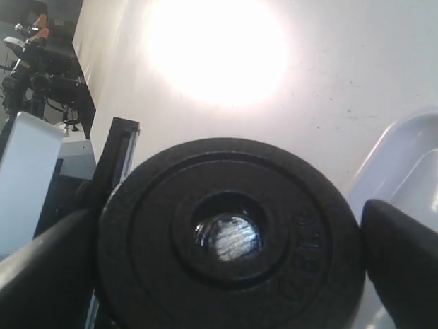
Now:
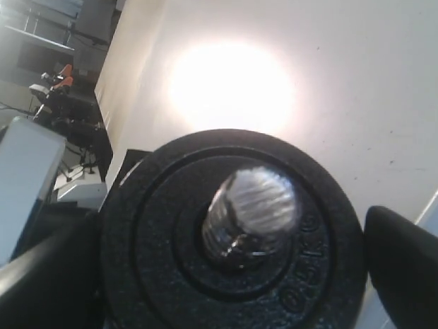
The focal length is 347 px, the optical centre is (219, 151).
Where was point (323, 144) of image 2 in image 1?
[290, 97]
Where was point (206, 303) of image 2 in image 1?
on the gripper
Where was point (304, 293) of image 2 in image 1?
on the gripper
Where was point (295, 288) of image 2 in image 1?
on the gripper
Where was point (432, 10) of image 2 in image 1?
out of view
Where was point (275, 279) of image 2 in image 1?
on the gripper
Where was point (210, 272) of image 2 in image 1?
on the gripper
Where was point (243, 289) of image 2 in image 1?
on the gripper
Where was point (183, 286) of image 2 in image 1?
on the gripper
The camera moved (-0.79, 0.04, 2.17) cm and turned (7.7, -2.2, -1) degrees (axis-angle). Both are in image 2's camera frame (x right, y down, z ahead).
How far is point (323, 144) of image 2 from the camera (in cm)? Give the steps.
In image 1: (290, 97)
Lens distortion: small
Without the rotation = (290, 97) rotated by (-7.7, 2.2, 1) degrees = (304, 145)
Shift in x = 304 - 323 = -19 px
Pixels from centre = 304 - 219 = 85 px
Depth = (focal length * move right - pixels from centre * move ahead) / shift = (347 * (-0.79) - 85 * 2.17) / (-19) = (-274.13 - 184.45) / (-19) = -458.58 / (-19) = 24.1 cm
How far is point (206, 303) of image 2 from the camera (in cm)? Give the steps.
In image 1: it moves with the camera, so can't triangulate
Estimated depth ≈ 6.9 cm
